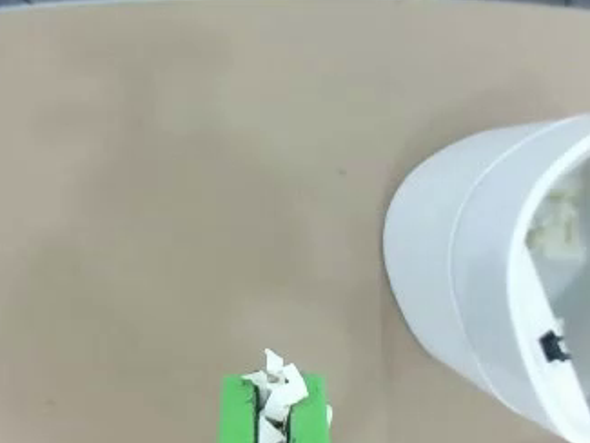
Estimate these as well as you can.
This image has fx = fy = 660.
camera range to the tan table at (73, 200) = 32.1 centimetres
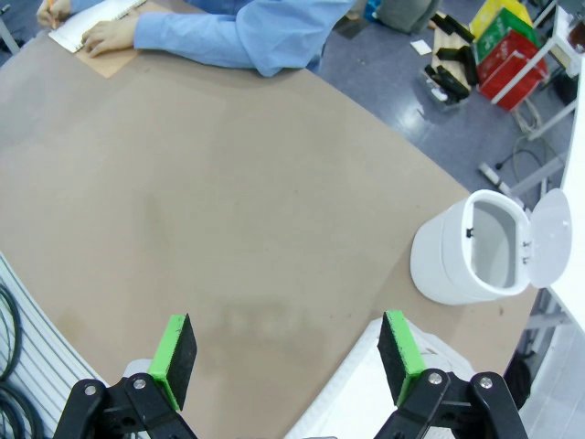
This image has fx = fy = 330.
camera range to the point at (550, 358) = 126.5 centimetres
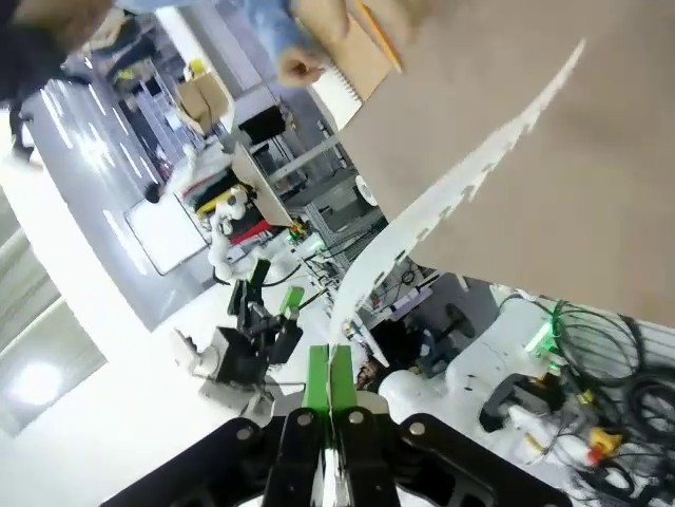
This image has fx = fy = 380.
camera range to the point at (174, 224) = 444.1 centimetres
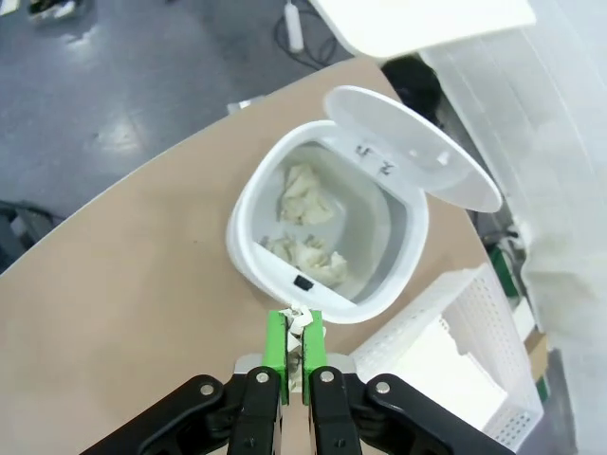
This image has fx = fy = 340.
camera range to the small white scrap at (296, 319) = 13.4 centimetres
